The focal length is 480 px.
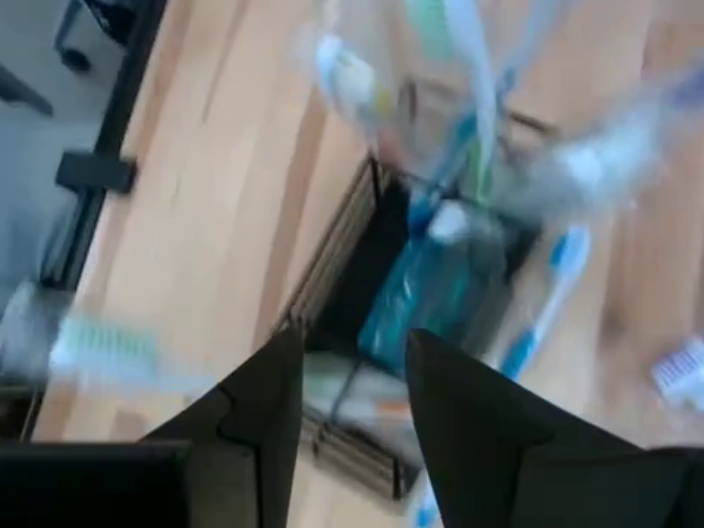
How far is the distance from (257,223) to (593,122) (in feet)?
0.69

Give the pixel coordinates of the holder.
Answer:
[386,408]

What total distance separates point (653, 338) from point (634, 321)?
0.47 inches

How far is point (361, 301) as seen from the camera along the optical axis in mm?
281

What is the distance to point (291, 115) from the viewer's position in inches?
12.40

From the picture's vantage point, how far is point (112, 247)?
1.021ft

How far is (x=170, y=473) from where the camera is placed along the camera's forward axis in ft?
0.11

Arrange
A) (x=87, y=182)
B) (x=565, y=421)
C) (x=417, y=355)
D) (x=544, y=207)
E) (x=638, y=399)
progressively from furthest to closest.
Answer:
1. (x=87, y=182)
2. (x=638, y=399)
3. (x=544, y=207)
4. (x=417, y=355)
5. (x=565, y=421)

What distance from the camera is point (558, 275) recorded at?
0.27m

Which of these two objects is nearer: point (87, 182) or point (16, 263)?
point (87, 182)

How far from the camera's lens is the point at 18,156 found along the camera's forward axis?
1.737 feet

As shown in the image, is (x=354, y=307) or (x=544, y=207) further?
(x=354, y=307)

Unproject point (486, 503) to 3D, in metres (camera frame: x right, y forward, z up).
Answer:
(0.019, 0.069, -0.034)

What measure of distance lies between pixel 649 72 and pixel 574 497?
0.32 metres

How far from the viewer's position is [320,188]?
303 millimetres

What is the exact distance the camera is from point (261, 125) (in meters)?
0.32

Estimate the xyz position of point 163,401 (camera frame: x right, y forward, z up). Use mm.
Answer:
(-118, 287, -85)

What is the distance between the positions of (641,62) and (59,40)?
61.56 inches
